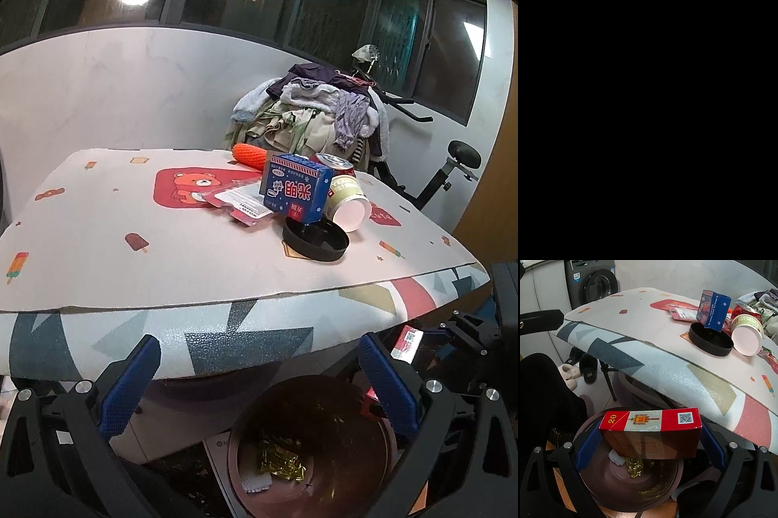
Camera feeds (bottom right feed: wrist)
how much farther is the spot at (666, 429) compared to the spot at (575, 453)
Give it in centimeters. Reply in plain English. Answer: 2.5 cm.
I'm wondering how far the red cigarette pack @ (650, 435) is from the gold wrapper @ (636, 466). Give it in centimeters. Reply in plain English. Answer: I'd say 39.7 cm.
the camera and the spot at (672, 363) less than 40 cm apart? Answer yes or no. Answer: yes
